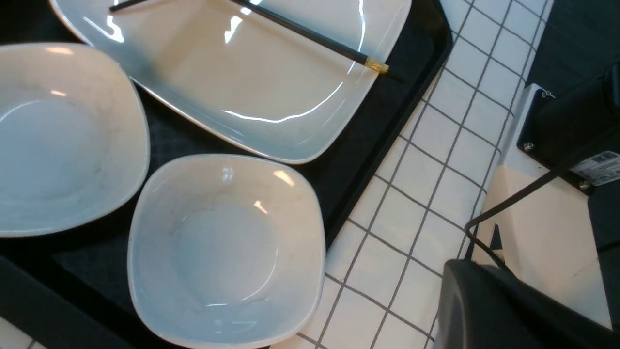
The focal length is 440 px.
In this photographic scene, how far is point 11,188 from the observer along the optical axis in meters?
0.28

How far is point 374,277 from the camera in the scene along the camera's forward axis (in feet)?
1.12

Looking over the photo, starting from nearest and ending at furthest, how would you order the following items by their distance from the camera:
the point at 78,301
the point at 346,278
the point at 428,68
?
the point at 78,301 < the point at 346,278 < the point at 428,68

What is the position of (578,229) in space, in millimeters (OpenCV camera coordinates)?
(255, 47, 421)

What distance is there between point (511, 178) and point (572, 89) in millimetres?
97

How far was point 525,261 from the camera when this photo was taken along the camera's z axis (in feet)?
1.29

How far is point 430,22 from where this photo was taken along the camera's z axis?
422 millimetres

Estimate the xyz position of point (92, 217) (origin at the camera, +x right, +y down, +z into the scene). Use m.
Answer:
(-0.132, 0.023, 0.264)

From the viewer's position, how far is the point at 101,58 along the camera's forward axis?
0.29 meters

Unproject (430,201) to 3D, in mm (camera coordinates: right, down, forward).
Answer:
(102, 18, 376)

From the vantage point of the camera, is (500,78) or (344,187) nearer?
(344,187)

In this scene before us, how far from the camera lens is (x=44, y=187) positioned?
282 millimetres

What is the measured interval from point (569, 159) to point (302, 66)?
25.4cm

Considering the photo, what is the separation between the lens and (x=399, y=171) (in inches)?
14.76

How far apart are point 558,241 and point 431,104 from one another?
17.4cm

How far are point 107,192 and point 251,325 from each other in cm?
12.6

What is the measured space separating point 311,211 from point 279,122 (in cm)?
8.1

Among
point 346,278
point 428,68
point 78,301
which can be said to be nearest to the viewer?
point 78,301

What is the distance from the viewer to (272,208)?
12.59 inches

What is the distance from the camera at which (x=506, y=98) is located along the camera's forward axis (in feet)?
1.44

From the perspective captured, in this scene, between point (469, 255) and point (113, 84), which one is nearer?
point (113, 84)

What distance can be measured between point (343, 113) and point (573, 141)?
215 mm
